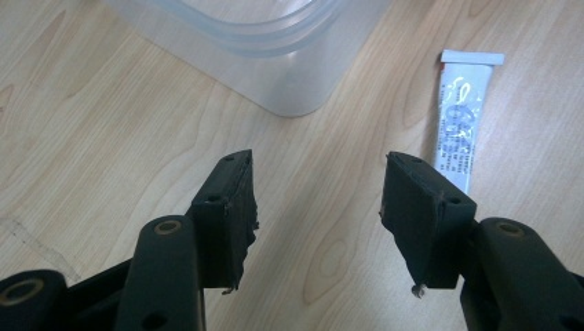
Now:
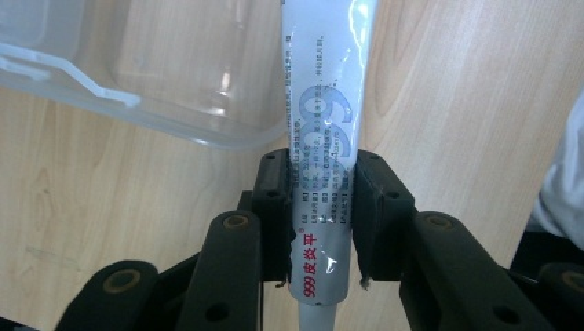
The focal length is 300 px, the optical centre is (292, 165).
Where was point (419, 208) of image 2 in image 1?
hidden
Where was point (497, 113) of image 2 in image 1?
[541, 163]
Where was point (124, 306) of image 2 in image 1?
on the gripper
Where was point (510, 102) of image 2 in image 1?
[558, 154]
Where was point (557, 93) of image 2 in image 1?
out of view
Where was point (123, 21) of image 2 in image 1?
out of view
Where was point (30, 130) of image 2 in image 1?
[20, 42]
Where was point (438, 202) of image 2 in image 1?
hidden
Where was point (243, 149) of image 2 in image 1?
[237, 123]
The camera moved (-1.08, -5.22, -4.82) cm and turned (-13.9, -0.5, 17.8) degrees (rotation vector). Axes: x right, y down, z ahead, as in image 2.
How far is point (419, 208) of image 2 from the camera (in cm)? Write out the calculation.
Same point in image 1: hidden, so can't triangulate
Estimated depth ~ 23.4 cm
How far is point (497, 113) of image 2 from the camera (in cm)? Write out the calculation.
Same point in image 1: (541, 163)
Lens distortion: small
Corrected for the turn = (541, 163) rotated by (13.9, 0.5, -17.8) degrees = (537, 6)
Shift in y = 6 - 113 = -107 px
Pixels from centre = 6 - 165 = -159 px
Depth = (focal length * move down - pixels from centre * move ahead) / shift = (300 * (-5.22) - (-159) * (-4.82)) / (-107) = (-1566 - 766.38) / (-107) = -2332.38 / (-107) = 21.8 cm
